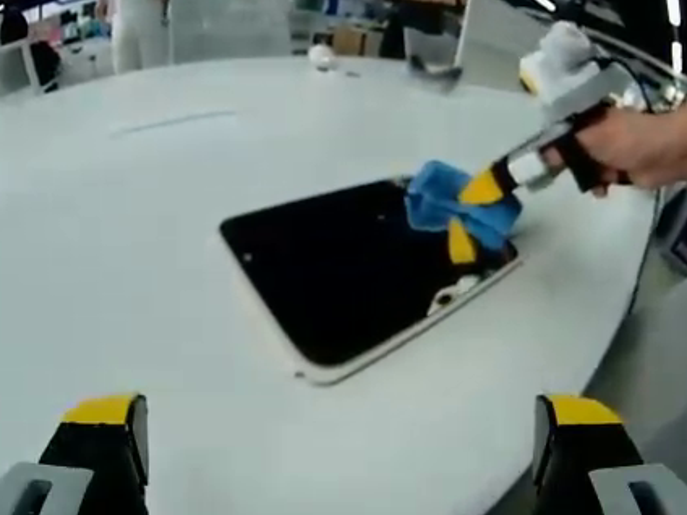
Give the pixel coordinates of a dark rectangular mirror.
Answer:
(345, 276)

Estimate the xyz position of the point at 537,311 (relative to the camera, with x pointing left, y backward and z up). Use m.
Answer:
(-0.160, -0.250, -0.046)

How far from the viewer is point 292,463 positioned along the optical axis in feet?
0.482

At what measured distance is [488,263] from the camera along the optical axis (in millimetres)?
282

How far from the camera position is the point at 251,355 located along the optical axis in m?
0.192

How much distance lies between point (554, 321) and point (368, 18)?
560.1cm

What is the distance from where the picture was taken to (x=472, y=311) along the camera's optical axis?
24.2 centimetres

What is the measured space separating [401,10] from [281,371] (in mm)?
1717

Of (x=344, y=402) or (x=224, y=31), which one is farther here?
(x=224, y=31)

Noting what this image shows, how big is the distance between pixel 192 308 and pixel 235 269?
46 millimetres

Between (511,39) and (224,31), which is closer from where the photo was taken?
(224,31)

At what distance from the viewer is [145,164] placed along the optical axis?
0.350 metres

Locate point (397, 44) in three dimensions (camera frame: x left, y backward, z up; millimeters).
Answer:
(-275, -1445, 1041)

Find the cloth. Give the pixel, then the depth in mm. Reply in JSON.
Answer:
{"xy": [456, 211], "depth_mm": 334}

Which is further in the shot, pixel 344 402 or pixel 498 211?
pixel 498 211

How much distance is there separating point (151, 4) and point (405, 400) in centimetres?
254.5

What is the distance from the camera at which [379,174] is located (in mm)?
393

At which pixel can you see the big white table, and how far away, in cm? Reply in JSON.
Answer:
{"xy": [86, 256], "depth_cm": 22.6}

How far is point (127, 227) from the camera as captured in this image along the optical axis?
261mm

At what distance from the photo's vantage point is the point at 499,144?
0.569m
